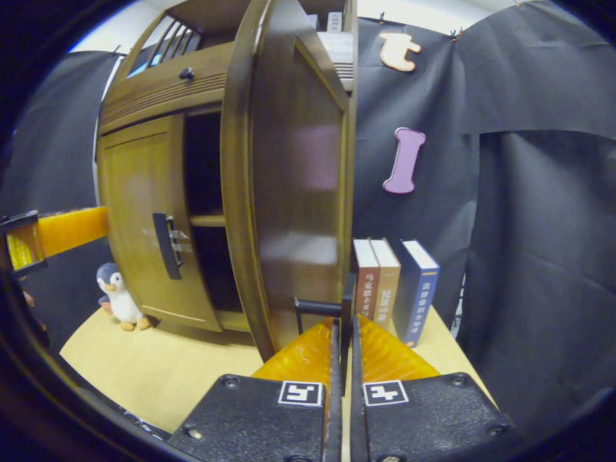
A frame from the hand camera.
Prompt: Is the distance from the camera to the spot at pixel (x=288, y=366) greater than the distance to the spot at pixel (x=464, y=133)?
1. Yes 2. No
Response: 2

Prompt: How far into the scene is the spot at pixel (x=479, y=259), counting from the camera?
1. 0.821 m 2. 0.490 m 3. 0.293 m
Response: 1

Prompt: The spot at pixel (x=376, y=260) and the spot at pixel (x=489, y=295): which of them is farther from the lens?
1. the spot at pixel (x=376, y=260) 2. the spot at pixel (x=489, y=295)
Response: 2

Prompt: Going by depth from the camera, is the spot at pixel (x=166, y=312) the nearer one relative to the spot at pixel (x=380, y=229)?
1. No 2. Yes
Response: 2

